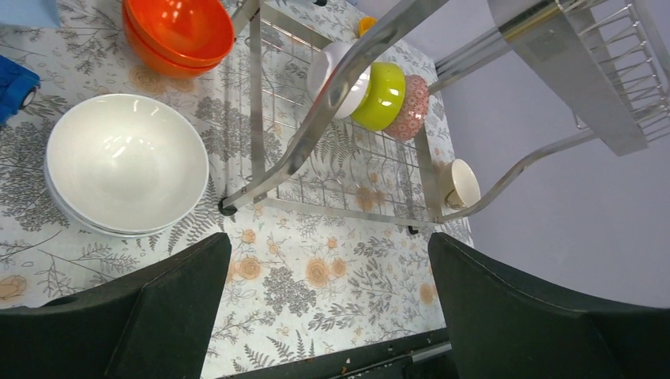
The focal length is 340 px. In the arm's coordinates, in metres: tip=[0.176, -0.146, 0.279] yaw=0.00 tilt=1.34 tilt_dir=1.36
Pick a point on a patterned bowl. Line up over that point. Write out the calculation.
Patterned bowl: at (405, 125)
Going straight down, the gripper lands at: (154, 289)
Error right in the image ≈ 0.307 m
Error up in the image ≈ 0.276 m
Image right, in the arm's axes = (cos(yaw), sin(yaw)) = (cos(0.00), sin(0.00)) = (1.000, 0.000)
Image up, in the arm's axes = (-sin(yaw), cos(yaw)) = (0.000, 1.000)
Move = error right × image right + error up × image up = 0.307 × (1.000, 0.000) + 0.276 × (0.000, 1.000) = (0.307, 0.276) m
New position = tip + move = (0.176, -0.146) + (0.307, 0.276) = (0.483, 0.130) m
Length of the move = √(0.307² + 0.276²) = 0.413 m
Already lined up (within 0.02 m)? 0.413 ≥ 0.02, so no
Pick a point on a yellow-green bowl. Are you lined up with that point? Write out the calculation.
Yellow-green bowl: at (378, 110)
Going straight down, the gripper lands at: (154, 289)
Error right in the image ≈ 0.236 m
Error up in the image ≈ 0.270 m
Image right, in the arm's axes = (cos(yaw), sin(yaw)) = (cos(0.00), sin(0.00)) = (1.000, 0.000)
Image up, in the arm's axes = (-sin(yaw), cos(yaw)) = (0.000, 1.000)
Move = error right × image right + error up × image up = 0.236 × (1.000, 0.000) + 0.270 × (0.000, 1.000) = (0.236, 0.270) m
New position = tip + move = (0.176, -0.146) + (0.236, 0.270) = (0.412, 0.124) m
Length of the move = √(0.236² + 0.270²) = 0.359 m
Lined up (within 0.02 m)? 0.359 ≥ 0.02, so no
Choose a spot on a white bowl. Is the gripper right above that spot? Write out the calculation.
White bowl: at (129, 165)
Going straight down, the gripper lands at: (154, 289)
Error right in the image ≈ -0.053 m
Error up in the image ≈ 0.106 m
Image right, in the arm's axes = (cos(yaw), sin(yaw)) = (cos(0.00), sin(0.00)) = (1.000, 0.000)
Image up, in the arm's axes = (-sin(yaw), cos(yaw)) = (0.000, 1.000)
Move = error right × image right + error up × image up = -0.053 × (1.000, 0.000) + 0.106 × (0.000, 1.000) = (-0.053, 0.106) m
New position = tip + move = (0.176, -0.146) + (-0.053, 0.106) = (0.123, -0.040) m
Length of the move = √((-0.053)² + 0.106²) = 0.119 m
Lined up (within 0.02 m)? 0.119 ≥ 0.02, so no
